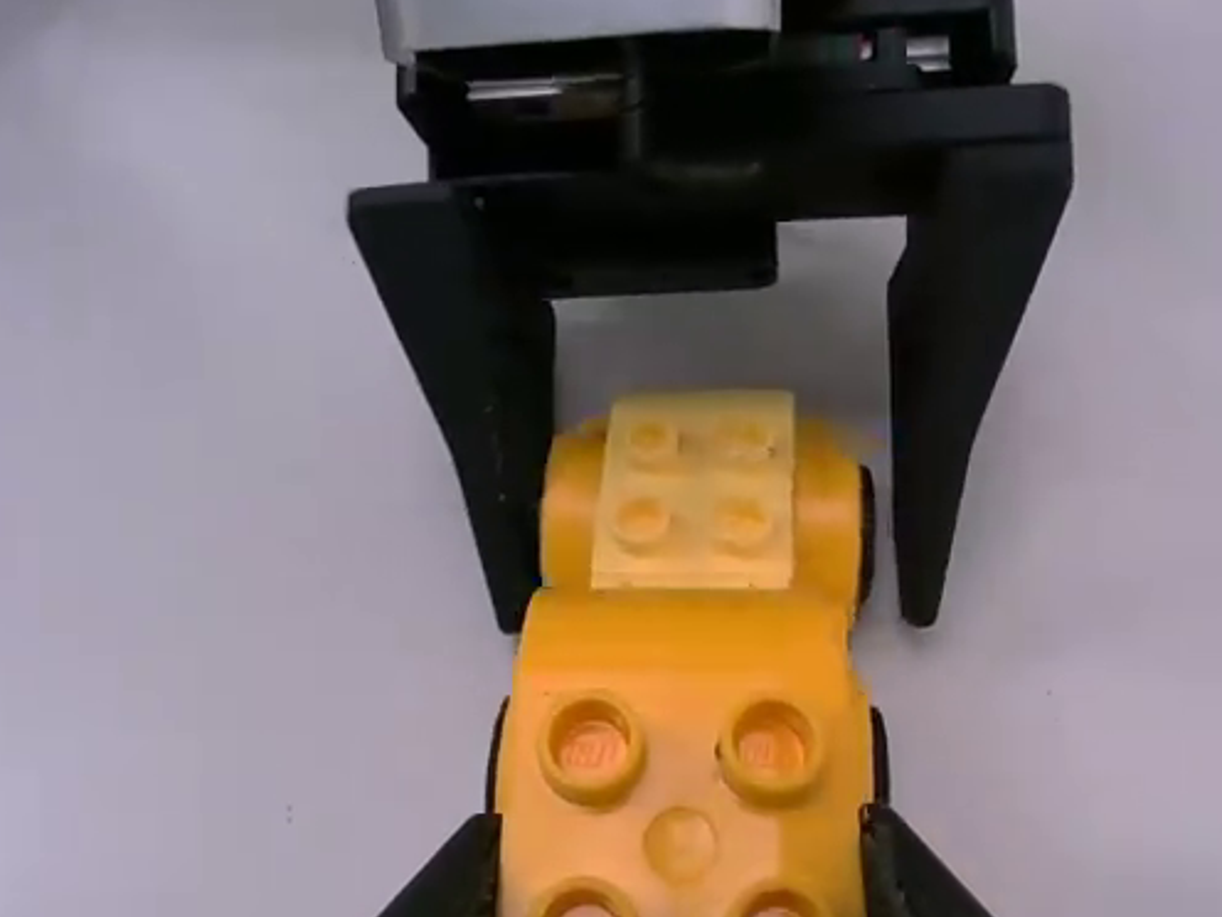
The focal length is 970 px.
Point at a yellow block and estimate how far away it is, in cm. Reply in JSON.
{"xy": [683, 782], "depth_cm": 8.8}
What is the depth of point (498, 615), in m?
0.173
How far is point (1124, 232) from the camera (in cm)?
24.0
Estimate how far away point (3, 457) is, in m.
0.220
